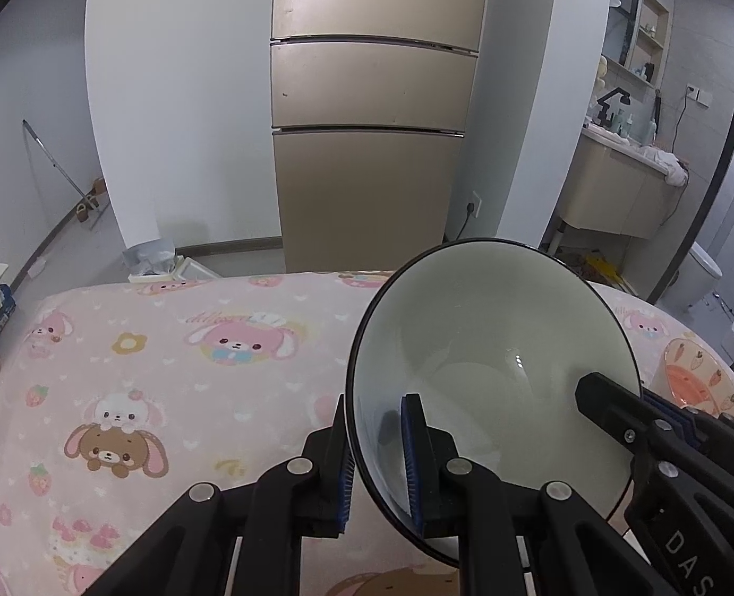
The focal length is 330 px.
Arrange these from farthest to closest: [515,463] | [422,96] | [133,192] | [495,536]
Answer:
1. [133,192]
2. [422,96]
3. [515,463]
4. [495,536]

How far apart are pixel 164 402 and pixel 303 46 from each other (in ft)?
2.581

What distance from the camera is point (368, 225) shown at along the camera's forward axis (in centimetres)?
97.7

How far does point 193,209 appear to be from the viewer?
1362mm

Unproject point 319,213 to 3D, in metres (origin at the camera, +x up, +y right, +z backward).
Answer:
(0.249, -0.138, -0.925)

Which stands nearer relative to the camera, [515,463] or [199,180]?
[515,463]

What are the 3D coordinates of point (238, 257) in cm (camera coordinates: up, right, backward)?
(20.5, -63.5, -151.5)

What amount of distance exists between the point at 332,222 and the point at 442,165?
1.185 feet

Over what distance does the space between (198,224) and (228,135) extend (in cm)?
47.9

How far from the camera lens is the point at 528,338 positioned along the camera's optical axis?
0.133 metres

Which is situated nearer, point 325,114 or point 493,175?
point 325,114

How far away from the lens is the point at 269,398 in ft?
0.639

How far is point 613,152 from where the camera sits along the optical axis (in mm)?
895

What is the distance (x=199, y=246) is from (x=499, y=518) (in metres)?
1.718

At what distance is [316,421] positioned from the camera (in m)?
0.185

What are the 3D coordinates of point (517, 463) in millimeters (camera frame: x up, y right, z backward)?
(-75, 69, -124)

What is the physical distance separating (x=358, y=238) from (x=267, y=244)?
0.736 meters

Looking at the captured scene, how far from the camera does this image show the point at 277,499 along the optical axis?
62 millimetres

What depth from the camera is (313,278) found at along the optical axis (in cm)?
28.4

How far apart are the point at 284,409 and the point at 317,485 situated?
126 millimetres

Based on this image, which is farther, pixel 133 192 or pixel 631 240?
pixel 631 240

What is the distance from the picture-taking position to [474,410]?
0.134 meters

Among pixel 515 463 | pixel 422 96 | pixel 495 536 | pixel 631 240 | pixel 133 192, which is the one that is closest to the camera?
pixel 495 536
